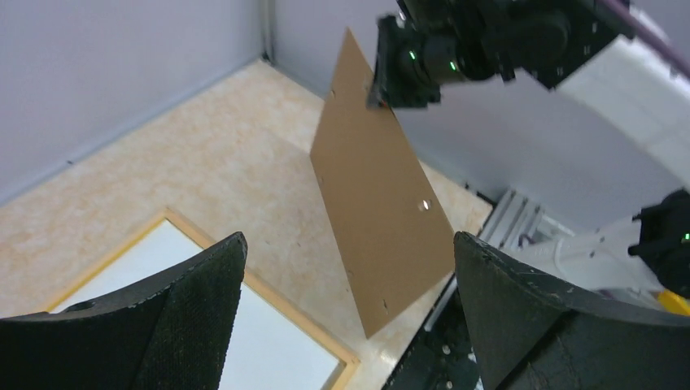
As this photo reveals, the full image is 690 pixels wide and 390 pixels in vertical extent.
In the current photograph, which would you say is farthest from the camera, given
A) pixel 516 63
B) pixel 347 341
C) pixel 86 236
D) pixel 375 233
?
pixel 86 236

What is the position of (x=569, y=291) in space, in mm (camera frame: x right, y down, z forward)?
(53, 24, 85)

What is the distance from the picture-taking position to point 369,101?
19.31 inches

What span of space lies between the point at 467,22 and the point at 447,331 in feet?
1.60

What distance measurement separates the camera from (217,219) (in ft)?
2.17

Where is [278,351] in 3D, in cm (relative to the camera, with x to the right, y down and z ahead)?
(-11.2, 24.3, 54.4)

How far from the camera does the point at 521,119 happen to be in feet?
2.23

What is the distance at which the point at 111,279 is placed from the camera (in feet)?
1.86

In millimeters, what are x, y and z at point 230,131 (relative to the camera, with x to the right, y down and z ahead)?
(-269, -143, 786)

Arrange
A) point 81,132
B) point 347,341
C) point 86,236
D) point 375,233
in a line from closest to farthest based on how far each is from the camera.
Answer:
point 375,233, point 347,341, point 86,236, point 81,132

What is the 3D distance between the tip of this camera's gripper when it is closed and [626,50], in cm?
23.5

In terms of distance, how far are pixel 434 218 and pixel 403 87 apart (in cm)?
14.9

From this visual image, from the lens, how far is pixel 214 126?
0.79 metres

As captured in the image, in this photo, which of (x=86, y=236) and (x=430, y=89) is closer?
(x=430, y=89)

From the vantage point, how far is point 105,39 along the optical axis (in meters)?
0.63

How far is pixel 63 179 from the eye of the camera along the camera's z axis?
66.4cm

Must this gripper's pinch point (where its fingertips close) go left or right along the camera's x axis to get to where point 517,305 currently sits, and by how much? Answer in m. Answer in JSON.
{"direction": "right", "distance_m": 0.044}

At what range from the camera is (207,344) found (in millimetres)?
106

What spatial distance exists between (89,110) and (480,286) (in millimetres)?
812

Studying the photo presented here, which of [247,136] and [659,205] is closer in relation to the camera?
[659,205]

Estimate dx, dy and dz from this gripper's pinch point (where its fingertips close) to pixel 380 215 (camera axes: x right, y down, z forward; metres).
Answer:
(0.042, 0.010, 0.347)

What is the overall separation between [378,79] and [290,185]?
378 mm

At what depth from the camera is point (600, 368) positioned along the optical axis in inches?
2.44

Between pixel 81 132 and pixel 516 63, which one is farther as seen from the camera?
pixel 81 132

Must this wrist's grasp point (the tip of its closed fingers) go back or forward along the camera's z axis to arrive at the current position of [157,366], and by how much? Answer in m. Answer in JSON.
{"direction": "back", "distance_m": 0.071}

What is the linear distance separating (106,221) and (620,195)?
949mm

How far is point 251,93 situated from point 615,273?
795 millimetres
